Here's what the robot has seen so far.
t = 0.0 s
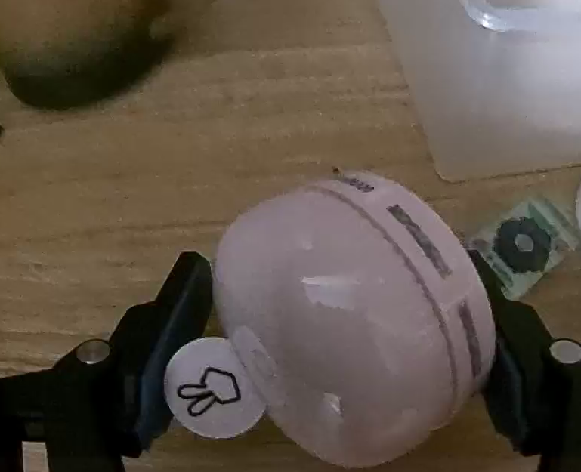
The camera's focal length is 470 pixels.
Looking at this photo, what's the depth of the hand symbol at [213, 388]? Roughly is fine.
About 8 centimeters
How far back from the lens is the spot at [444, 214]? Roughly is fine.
About 15 centimeters
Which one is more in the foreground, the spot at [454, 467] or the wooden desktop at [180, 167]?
The spot at [454, 467]
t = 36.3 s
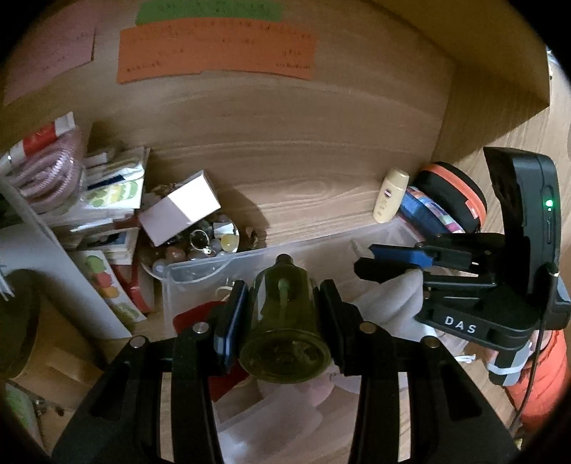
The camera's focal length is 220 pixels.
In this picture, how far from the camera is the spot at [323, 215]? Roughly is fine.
About 35 centimeters
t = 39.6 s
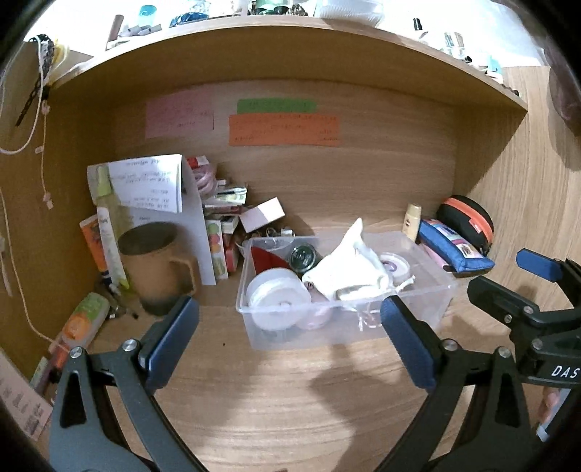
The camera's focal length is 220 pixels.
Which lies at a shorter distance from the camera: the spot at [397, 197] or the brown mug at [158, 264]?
The brown mug at [158, 264]
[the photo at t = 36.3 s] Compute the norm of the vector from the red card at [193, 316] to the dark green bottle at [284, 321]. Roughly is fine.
About 8 centimeters
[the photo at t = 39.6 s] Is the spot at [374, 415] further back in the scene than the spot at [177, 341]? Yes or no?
Yes
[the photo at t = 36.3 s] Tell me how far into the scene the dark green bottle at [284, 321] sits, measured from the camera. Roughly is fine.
About 8 centimeters
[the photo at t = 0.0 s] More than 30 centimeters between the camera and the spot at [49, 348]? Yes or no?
No
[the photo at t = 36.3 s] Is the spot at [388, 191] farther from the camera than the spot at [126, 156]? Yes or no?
Yes
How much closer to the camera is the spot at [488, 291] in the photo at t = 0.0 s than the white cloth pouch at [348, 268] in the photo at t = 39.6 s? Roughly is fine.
12 centimeters
